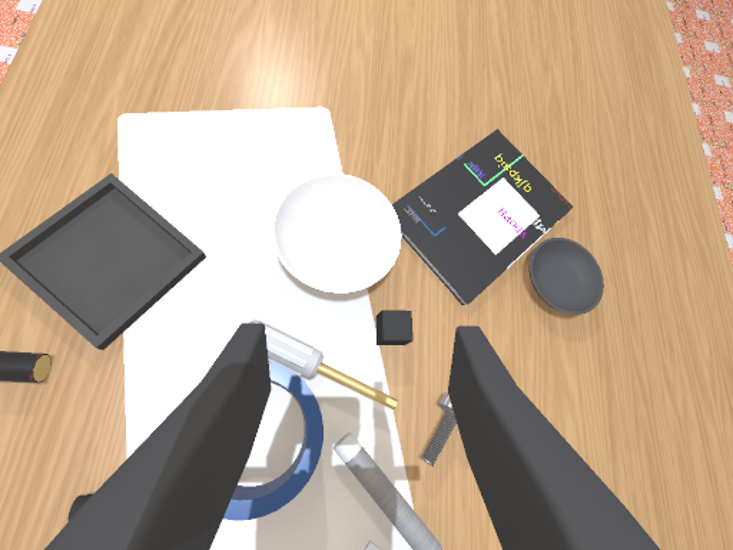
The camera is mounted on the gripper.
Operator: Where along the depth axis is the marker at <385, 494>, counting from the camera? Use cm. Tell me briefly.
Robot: 29 cm from the camera.
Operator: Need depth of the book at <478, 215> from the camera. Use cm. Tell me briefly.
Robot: It's about 40 cm away.
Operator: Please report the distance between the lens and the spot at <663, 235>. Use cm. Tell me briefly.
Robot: The depth is 45 cm.
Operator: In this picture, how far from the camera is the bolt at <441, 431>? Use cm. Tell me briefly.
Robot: Estimated at 32 cm.
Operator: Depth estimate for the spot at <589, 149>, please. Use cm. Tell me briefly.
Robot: The spot at <589, 149> sits about 47 cm away.
